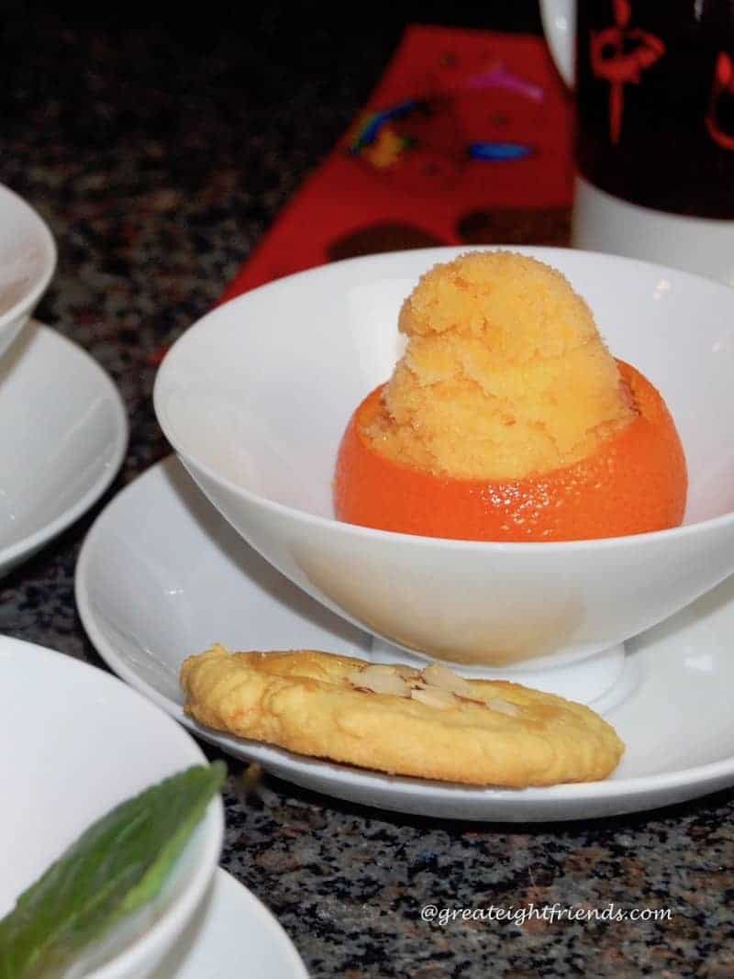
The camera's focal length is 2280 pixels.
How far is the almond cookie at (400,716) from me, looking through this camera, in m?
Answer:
0.404
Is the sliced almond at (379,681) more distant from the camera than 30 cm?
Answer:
Yes
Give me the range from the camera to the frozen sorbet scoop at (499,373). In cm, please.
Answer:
45.9
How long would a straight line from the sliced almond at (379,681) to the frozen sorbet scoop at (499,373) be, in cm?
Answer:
7.2
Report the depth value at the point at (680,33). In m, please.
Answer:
0.565
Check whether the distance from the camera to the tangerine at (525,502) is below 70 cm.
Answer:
Yes
